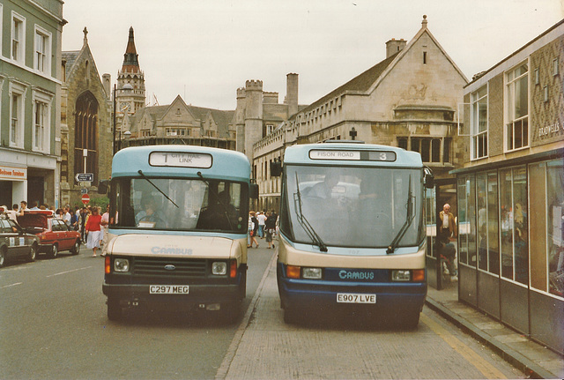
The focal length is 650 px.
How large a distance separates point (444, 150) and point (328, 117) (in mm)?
9636

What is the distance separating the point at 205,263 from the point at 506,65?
19.6 metres

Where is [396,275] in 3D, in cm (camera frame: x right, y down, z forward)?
(160, 120, 912)

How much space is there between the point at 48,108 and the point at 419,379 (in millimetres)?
33116

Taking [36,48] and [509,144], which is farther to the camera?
[36,48]

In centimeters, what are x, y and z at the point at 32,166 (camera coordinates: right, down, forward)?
(-1282, -122, 3344)

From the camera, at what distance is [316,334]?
8.90 m

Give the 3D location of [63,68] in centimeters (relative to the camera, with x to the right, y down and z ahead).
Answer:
(-1927, -1070, 5734)

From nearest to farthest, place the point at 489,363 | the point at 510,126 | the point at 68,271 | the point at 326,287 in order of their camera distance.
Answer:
1. the point at 489,363
2. the point at 326,287
3. the point at 68,271
4. the point at 510,126

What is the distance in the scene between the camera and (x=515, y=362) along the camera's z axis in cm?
705

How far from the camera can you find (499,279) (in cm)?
952

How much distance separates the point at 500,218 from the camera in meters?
9.48

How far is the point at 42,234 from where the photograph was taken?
22484 mm

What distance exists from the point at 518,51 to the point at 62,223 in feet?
59.0

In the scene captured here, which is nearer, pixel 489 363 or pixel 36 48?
pixel 489 363

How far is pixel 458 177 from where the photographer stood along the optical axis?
38.3ft

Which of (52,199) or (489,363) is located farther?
(52,199)

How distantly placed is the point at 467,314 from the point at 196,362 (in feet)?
17.1

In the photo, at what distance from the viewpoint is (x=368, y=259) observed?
30.0 ft

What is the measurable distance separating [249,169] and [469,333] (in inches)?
168

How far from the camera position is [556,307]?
7.39 metres

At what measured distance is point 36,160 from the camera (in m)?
33.9

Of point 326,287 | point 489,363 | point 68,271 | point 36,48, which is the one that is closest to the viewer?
point 489,363
